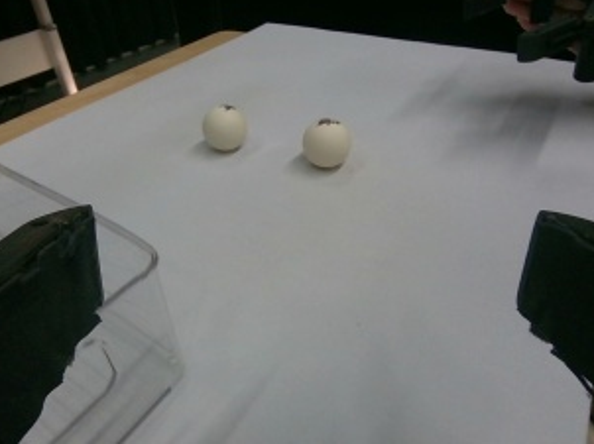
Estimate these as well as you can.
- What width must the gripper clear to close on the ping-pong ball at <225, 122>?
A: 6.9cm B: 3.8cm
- B
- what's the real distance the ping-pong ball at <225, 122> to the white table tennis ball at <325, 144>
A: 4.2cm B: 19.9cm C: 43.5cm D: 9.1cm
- D
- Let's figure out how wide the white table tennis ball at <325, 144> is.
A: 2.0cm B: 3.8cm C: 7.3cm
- B
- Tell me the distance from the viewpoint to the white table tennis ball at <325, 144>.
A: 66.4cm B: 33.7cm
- B
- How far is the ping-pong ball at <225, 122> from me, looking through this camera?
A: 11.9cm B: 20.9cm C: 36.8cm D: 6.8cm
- C
